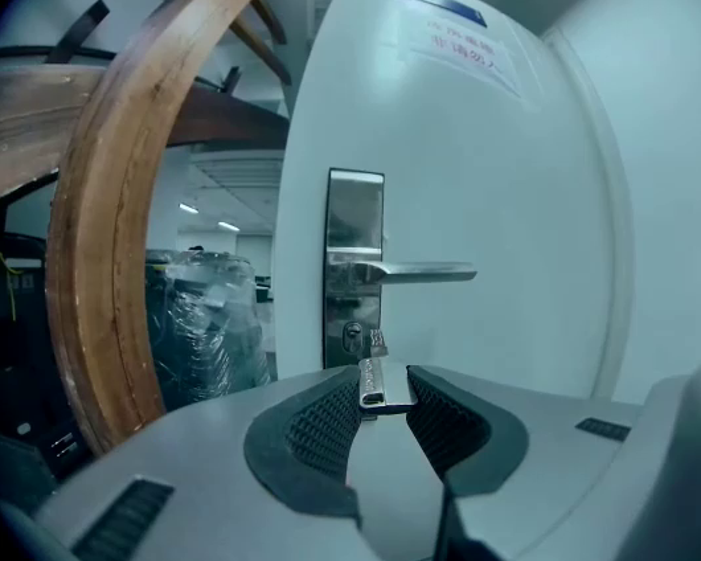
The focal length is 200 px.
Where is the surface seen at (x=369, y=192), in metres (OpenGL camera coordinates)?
(0.021, 0.106, -0.226)

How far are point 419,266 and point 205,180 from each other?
3.827 m

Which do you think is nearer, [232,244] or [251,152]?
[251,152]

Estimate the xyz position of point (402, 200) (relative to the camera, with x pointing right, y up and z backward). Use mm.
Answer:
(64, 101, -234)

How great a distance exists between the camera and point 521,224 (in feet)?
0.828

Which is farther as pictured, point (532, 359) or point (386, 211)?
point (532, 359)

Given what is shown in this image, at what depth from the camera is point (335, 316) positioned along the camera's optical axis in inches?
8.91

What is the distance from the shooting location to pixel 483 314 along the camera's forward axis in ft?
0.828

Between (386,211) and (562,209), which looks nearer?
(386,211)

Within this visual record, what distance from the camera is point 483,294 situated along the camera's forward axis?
0.823 ft

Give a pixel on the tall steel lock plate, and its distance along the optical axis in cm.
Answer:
(355,220), 22.5 cm

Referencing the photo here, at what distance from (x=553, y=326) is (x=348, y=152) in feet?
1.563

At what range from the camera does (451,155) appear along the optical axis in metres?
0.236

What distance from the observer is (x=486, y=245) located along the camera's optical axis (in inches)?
9.75

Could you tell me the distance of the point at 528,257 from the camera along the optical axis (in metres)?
0.256

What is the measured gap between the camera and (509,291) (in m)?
0.256

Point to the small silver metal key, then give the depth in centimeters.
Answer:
(372, 381), 10.3 centimeters

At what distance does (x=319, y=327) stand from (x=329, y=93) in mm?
315

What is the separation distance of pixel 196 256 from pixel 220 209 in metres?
3.908
